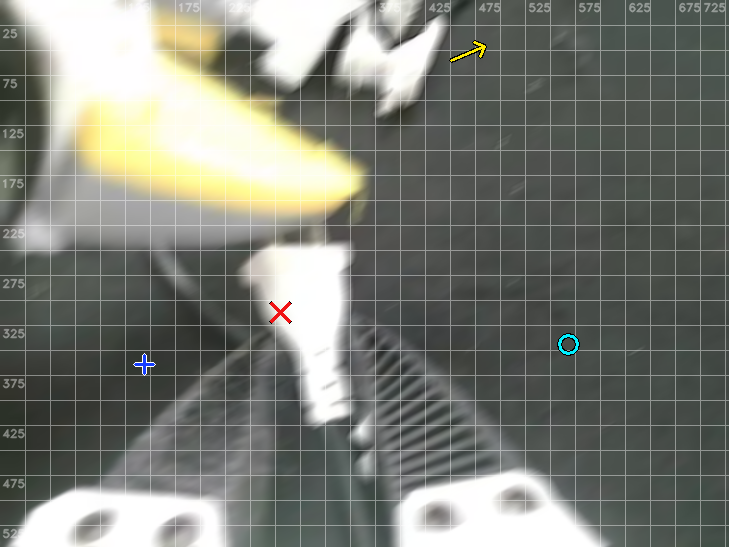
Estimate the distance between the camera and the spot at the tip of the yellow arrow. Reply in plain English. I'd estimate 26.5cm.
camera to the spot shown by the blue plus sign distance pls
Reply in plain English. Roughly 17.8cm.
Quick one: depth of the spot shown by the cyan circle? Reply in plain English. About 21.1cm.
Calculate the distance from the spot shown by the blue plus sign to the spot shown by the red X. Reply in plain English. Straight line: 8.1cm.
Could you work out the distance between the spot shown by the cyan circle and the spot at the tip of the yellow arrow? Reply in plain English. Around 15.5cm, point to point.
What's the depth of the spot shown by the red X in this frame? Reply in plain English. Close to 12.3cm.
